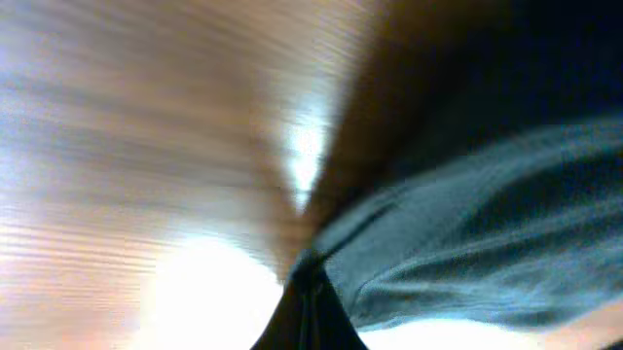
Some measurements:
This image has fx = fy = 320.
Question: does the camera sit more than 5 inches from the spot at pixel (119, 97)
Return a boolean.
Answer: False

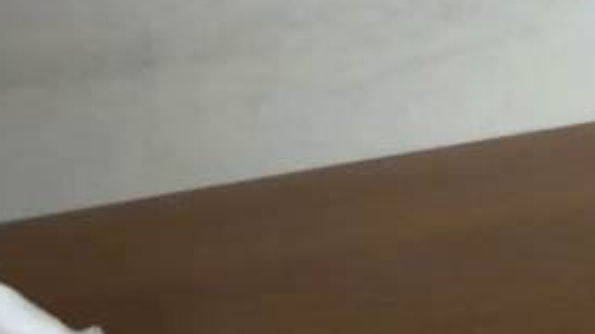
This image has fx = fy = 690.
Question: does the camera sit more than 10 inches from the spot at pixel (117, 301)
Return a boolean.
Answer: True

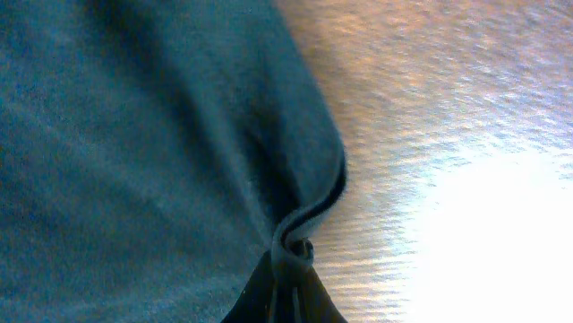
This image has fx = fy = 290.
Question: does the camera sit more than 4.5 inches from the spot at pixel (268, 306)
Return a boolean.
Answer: False

